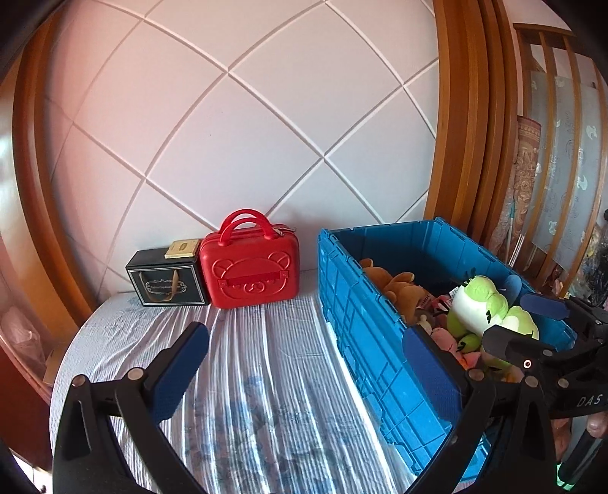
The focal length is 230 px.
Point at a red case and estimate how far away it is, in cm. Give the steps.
Position in the image: (250, 266)
Edges: (201, 264), (298, 248)
Span in the image = sqrt((298 - 201)^2 + (264 - 248)^2) = 98 px
Physical span: about 28.8 cm
Distance from the camera = focal length * physical span / span in the image = 230 * 28.8 / 98 = 67.6 cm
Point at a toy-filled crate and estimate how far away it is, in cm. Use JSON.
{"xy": [433, 249], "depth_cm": 66.0}
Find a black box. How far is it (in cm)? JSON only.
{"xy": [161, 282], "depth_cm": 66.7}
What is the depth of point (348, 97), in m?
0.618
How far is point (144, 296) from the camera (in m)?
0.690
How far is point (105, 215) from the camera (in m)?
0.610
